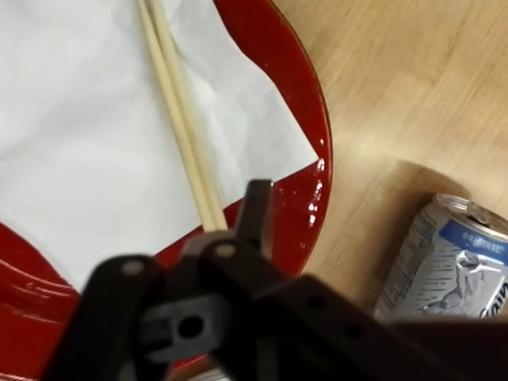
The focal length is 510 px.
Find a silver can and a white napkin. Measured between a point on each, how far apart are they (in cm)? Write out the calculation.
Silver can: at (455, 272), depth ~ 26.6 cm
White napkin: at (16, 85), depth ~ 25.5 cm
Gap across the image ~ 24.4 cm
Depth gap = 26.6 - 25.5 = 1.1 cm
Straight-line distance = sqrt(gap across the image**2 + depth gap**2) = sqrt(24.4**2 + 1.1**2) = 24.4 cm
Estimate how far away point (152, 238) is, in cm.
29.1
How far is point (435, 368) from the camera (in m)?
0.072
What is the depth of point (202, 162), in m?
0.266
